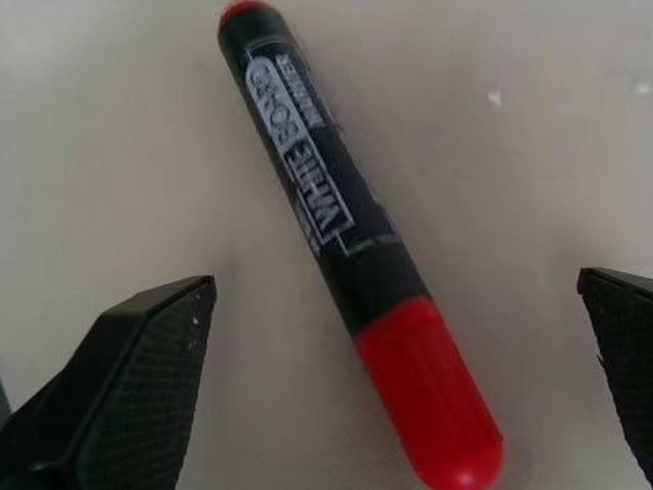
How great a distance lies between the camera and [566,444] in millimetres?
102

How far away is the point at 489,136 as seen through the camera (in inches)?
5.46

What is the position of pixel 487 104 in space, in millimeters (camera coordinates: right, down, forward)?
(44, -38, 143)

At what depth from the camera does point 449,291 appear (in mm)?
123

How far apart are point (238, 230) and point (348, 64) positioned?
5.9cm

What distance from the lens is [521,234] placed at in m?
0.13

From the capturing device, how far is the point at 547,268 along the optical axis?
0.394ft

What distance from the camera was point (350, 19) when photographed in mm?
162

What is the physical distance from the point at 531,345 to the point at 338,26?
108 millimetres

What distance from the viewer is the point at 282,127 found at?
0.423 feet

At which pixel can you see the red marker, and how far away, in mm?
[353,238], 114 mm

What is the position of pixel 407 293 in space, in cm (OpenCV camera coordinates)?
(1.6, 1.0, 10.8)

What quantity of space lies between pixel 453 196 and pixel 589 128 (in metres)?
0.04

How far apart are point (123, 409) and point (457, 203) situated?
0.09 m

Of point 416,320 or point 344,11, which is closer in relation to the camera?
point 416,320

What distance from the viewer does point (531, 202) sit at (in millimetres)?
129

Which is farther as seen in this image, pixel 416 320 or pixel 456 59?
pixel 456 59
